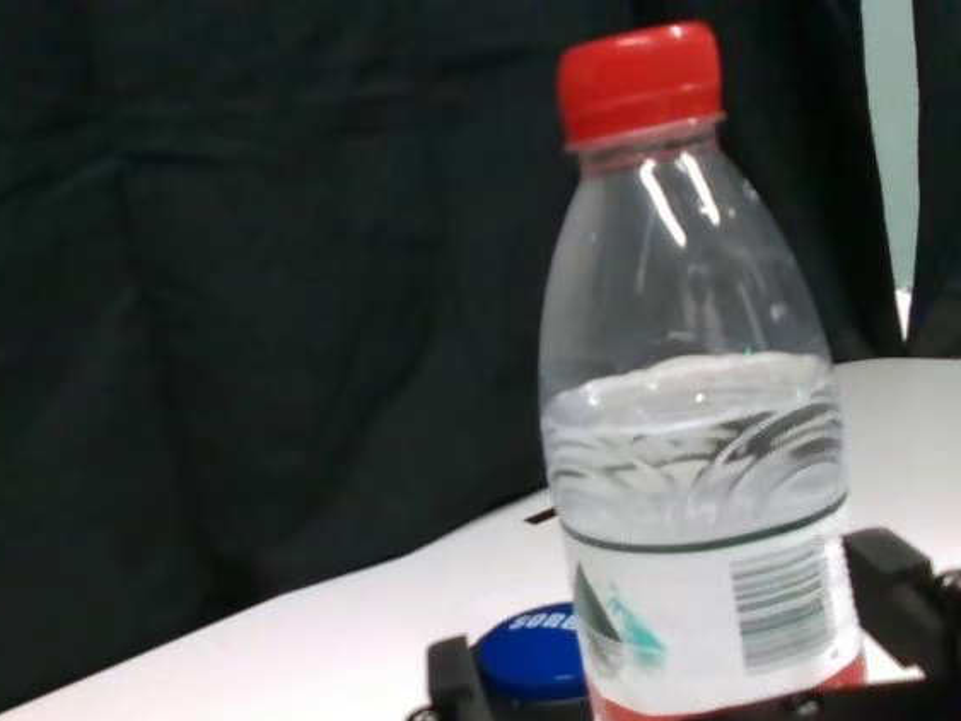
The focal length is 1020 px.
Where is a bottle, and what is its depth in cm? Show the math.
Location: (693, 431)
Edges: (541, 405), (826, 350)
Size in pixels = √((826 − 541)² + (405 − 350)²) = 290 px
True size ≈ 5.9 cm
Depth = focal length × true size ÷ size in pixels = 1020 × 5.9 ÷ 290 = 20.8 cm
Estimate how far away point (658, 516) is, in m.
0.21
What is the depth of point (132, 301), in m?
0.53
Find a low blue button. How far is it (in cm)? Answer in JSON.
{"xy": [530, 658], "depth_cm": 36.9}
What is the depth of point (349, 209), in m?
0.57
